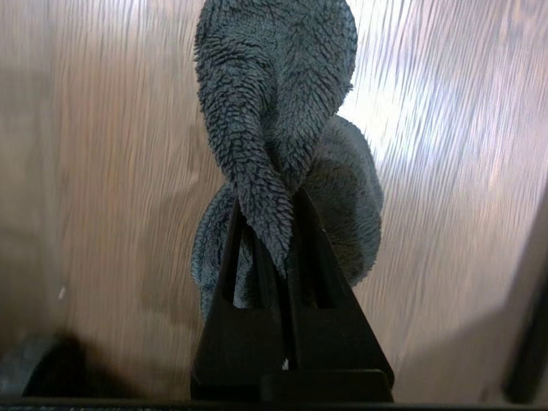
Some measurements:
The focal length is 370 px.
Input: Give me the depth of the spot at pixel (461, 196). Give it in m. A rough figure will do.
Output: It's about 0.46 m away.
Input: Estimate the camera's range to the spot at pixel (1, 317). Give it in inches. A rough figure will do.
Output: Somewhere near 21 in.
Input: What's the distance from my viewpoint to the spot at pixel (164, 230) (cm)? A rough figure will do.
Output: Depth: 49 cm.
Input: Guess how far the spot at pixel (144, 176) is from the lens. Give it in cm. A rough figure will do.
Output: Maybe 47 cm.
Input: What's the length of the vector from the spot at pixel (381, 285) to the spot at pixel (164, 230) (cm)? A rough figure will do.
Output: Roughly 30 cm in a straight line.
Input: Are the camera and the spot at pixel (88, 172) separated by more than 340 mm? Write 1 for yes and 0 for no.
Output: 1
